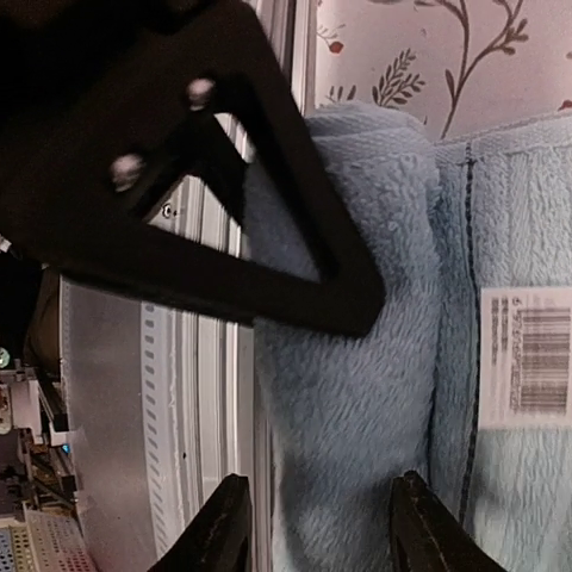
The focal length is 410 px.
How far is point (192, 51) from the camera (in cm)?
6.5
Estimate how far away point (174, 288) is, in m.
0.07
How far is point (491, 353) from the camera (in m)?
0.10
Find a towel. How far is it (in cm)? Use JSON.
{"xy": [346, 399], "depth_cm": 9.6}
